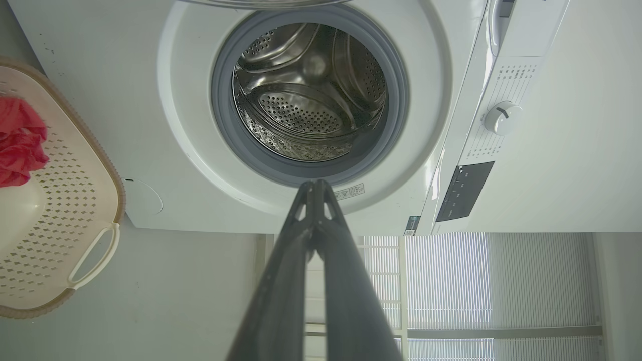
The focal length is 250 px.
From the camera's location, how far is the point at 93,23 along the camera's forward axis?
0.358 meters

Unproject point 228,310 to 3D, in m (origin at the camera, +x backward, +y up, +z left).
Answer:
(-1.283, -0.718, 0.471)

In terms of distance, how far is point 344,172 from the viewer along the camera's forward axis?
0.522m

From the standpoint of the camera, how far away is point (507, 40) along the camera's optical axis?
36.1cm

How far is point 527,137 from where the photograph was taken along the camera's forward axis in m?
0.476

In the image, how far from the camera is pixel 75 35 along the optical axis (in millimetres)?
369

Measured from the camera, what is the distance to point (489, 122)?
1.398 feet

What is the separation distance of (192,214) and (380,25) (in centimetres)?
55.4

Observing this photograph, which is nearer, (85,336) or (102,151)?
(102,151)

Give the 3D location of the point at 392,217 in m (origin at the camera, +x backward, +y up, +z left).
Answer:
(-0.562, -0.100, -0.169)

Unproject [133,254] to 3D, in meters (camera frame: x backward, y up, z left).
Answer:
(-0.661, -0.223, 0.507)

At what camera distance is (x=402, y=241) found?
180.2 cm

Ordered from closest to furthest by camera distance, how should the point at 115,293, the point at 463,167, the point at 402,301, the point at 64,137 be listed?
the point at 64,137 < the point at 463,167 < the point at 115,293 < the point at 402,301

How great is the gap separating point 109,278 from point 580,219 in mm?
1224

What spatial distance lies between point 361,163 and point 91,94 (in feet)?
1.683

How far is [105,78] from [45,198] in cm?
24.7

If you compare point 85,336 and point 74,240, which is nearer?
point 74,240

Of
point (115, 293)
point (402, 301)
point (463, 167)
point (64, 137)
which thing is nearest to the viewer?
point (64, 137)

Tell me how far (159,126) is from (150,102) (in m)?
0.046

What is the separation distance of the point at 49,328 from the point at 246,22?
2.215 feet

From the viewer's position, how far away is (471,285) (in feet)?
5.510

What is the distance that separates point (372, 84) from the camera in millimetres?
437

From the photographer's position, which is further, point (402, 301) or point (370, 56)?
point (402, 301)
